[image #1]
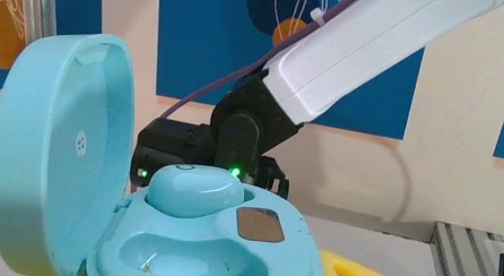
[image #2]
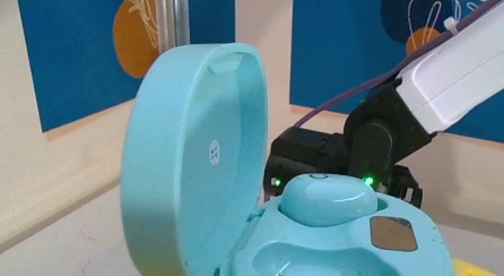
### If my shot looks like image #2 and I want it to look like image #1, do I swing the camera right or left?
Right.

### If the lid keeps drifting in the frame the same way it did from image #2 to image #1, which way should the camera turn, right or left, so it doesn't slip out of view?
Left.

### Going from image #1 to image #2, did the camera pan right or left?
Left.

